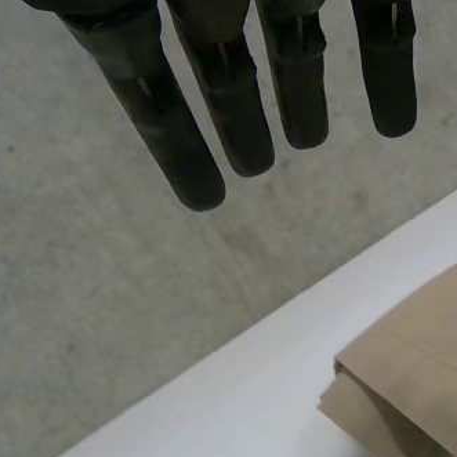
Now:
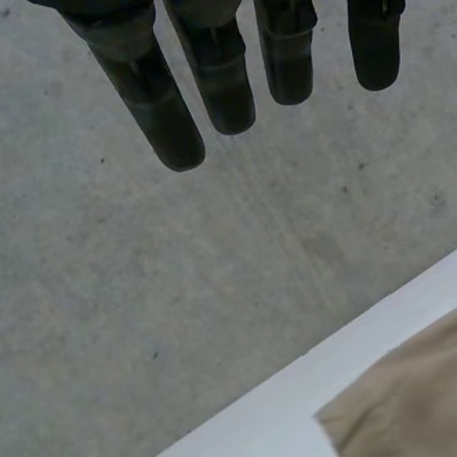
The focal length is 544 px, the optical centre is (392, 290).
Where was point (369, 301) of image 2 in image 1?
[290, 294]
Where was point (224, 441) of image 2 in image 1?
[142, 433]
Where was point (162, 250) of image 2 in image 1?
[77, 242]
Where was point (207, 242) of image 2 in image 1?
[126, 235]
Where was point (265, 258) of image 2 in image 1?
[186, 252]
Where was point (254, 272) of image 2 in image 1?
[174, 265]
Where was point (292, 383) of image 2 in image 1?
[211, 375]
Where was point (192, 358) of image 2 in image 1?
[110, 350]
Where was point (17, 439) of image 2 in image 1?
out of view
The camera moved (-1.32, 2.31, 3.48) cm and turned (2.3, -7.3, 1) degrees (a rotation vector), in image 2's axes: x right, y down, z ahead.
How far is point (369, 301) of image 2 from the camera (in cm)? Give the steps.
Same point in image 1: (290, 294)
Lens distortion: small
Corrected for the turn = (290, 294) rotated by (-2.3, 7.3, -1) degrees = (361, 317)
Shift in y = 317 - 301 = 16 px
Pixels from centre = 317 - 290 = 27 px
Depth = (focal length * move down - pixels from centre * move ahead) / shift = (544 * 2.31 - 27 * 3.48) / 16 = (1256.64 - 93.96) / 16 = 1162.68 / 16 = 72.7 cm
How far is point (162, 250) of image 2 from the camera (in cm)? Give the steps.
Same point in image 1: (77, 242)
Lens distortion: small
Corrected for the turn = (77, 242) rotated by (-2.3, 7.3, -1) degrees = (164, 271)
Shift in y = 271 - 250 = 21 px
Pixels from centre = 271 - 290 = -19 px
Depth = (focal length * move down - pixels from centre * move ahead) / shift = (544 * 2.31 - (-19) * 3.48) / 21 = (1256.64 - (-66.12)) / 21 = 1322.76 / 21 = 63.0 cm
